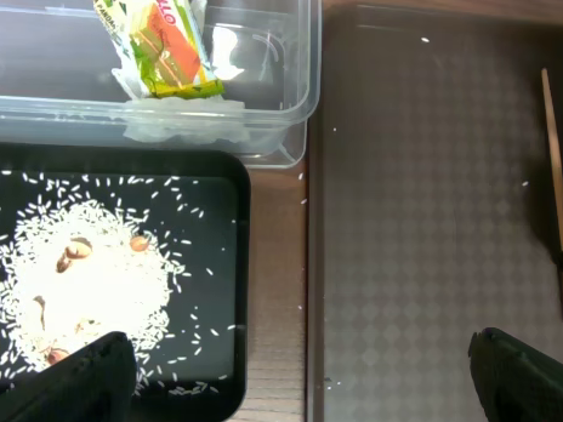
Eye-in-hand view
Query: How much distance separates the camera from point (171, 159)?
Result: From the viewpoint of this photo, point (171, 159) is 30.7 cm away.
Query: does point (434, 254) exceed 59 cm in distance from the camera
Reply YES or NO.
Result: NO
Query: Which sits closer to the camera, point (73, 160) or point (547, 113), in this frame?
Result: Looking at point (73, 160) and point (547, 113), what sits nearer the lens is point (73, 160).
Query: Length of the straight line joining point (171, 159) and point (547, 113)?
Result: From point (171, 159) to point (547, 113) it is 34.2 cm.
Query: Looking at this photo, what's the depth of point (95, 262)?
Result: Relative to the camera, point (95, 262) sits at a depth of 30.3 cm.
